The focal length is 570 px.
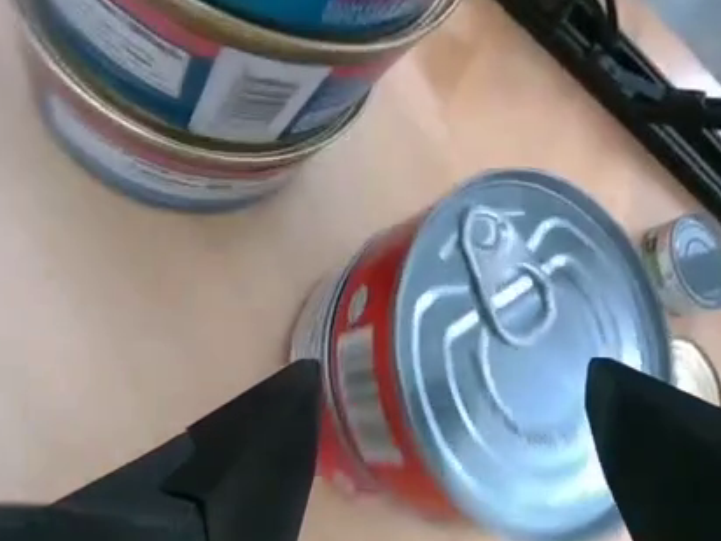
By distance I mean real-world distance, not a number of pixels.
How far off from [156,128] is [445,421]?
0.274ft

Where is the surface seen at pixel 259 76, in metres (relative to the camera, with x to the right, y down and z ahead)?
(-0.018, -0.034, 0.103)

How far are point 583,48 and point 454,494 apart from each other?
0.498 meters

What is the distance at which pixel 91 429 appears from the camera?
13.9 centimetres

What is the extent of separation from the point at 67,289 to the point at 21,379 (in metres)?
0.024

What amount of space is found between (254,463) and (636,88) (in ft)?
1.782

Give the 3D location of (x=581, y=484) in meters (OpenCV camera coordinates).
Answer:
(0.048, 0.046, 0.117)

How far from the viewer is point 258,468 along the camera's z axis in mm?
74

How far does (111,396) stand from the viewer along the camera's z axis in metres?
0.143

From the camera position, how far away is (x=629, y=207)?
498mm

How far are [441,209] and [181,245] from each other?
0.080 meters

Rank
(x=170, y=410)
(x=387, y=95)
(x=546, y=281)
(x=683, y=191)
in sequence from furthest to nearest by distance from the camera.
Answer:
(x=683, y=191)
(x=387, y=95)
(x=170, y=410)
(x=546, y=281)

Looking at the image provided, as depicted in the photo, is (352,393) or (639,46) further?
(639,46)

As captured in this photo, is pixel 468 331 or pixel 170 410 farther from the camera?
pixel 170 410

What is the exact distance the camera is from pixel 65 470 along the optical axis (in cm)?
13.5

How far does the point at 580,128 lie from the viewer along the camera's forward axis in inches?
19.52

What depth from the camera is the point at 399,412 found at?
106 millimetres

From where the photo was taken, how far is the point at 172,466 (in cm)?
6.8

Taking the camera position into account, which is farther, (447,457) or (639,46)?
(639,46)

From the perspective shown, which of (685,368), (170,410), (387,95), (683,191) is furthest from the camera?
(683,191)

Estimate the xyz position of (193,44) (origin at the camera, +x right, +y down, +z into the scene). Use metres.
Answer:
(-0.027, -0.037, 0.095)

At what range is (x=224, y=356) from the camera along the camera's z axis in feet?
0.518

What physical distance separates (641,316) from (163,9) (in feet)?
0.402
